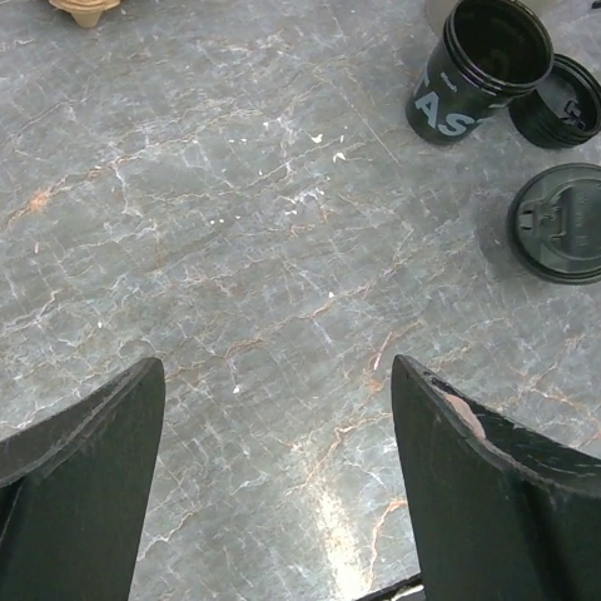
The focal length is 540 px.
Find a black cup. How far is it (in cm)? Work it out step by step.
Pixel: (493, 53)
Edges: (442, 40), (506, 105)
Size in pixels = sqrt((506 - 442)^2 + (105 - 40)^2) = 91 px
True size: about 7.0 cm
Distance from the camera = focal length * true size / size in pixels = 540 * 7.0 / 91 = 41.5 cm
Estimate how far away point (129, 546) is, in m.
0.115
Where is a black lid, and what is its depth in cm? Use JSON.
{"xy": [574, 231], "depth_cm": 38.2}
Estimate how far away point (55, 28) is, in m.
0.441
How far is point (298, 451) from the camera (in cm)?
38.8
